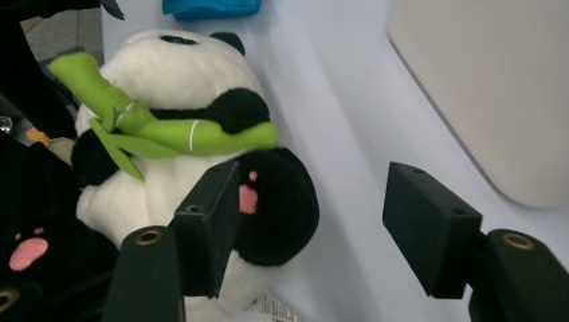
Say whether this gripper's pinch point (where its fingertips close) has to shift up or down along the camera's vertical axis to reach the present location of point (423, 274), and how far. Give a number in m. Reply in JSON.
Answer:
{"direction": "down", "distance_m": 0.025}

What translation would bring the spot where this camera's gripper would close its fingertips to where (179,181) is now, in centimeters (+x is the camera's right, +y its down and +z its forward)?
(-6.3, 0.4, 3.9)

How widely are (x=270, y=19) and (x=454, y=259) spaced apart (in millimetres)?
358

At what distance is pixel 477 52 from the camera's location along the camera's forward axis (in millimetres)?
208

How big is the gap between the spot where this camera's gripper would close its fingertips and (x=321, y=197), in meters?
0.144

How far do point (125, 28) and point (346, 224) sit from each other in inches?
14.43

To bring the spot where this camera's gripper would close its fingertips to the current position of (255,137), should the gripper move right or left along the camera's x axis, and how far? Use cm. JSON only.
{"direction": "left", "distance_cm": 2.4}

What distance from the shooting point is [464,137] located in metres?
0.253

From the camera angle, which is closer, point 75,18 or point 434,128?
point 434,128

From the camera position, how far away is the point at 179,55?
18.7cm

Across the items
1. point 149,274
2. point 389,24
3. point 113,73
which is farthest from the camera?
point 389,24

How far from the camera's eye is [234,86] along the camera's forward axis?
202 millimetres

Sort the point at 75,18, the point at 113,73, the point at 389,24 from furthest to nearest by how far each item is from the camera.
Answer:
the point at 75,18, the point at 389,24, the point at 113,73

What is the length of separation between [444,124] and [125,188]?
0.272 m

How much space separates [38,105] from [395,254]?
595mm

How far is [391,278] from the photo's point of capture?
0.220 meters

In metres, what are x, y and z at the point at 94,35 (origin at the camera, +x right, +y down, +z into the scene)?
(-0.935, -0.620, 1.426)

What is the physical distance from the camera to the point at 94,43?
1.399 meters

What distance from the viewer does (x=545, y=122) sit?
0.587 feet

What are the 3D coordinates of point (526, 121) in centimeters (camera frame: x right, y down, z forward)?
(15.9, -2.6, 19.0)

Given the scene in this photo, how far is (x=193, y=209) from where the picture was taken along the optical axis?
0.072 m

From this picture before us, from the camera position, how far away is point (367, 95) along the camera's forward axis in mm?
298

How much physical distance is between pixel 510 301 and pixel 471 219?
0.066 ft

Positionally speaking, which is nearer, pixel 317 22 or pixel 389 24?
pixel 389 24

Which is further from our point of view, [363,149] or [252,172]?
[363,149]

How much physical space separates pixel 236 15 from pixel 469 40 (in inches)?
10.17

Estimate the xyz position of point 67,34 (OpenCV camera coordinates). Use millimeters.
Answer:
(-1082, -635, 1446)
